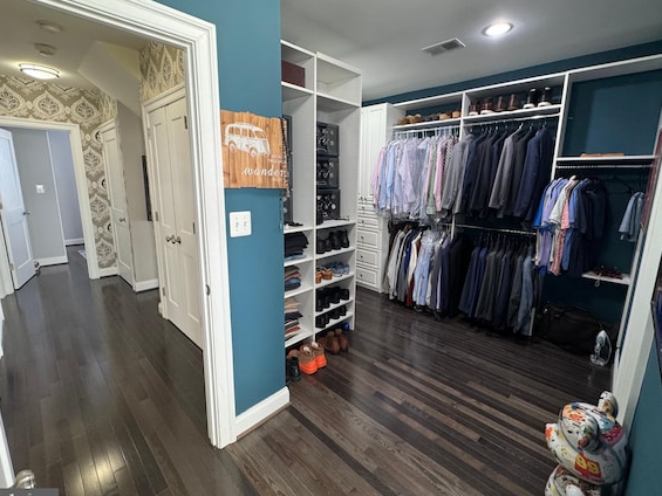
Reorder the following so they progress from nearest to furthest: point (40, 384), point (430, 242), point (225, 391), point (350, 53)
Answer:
point (225, 391) < point (40, 384) < point (350, 53) < point (430, 242)

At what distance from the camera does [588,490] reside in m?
1.11

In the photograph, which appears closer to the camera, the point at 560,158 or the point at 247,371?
the point at 247,371

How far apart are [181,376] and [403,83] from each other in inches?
144

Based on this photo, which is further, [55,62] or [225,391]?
[55,62]

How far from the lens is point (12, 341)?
2.79 m

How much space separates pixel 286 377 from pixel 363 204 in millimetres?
2303

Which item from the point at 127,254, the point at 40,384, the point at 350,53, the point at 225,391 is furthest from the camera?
the point at 127,254

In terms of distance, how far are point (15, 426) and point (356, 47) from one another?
347 cm

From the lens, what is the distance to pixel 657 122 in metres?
2.31

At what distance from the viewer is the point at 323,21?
7.02 ft

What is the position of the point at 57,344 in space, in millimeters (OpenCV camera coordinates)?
(-2332, 819, 2734)

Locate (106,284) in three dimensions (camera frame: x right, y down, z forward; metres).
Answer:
(-2.97, 0.48, 4.18)

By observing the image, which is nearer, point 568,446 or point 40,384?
point 568,446

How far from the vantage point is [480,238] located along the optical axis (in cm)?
309

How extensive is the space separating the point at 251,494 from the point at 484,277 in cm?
243

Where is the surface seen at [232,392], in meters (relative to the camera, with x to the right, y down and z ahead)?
(-0.54, 0.79, 1.73)

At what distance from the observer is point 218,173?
146 centimetres

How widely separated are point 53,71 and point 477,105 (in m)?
4.33

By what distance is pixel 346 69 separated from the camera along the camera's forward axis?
7.86ft

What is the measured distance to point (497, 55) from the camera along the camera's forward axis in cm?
258

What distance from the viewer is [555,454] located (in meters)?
1.16

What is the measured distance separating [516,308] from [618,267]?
95 centimetres
